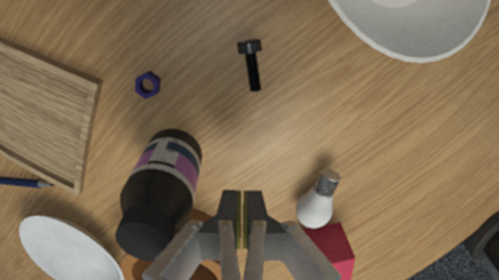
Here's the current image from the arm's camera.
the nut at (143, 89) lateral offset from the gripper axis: left: 2.7 in
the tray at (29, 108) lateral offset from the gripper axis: left: 7.0 in
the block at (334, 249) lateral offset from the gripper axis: right: 3.1 in
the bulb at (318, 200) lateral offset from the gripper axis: right: 2.3 in
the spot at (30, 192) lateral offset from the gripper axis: left: 8.8 in
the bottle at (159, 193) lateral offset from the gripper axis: left: 1.7 in
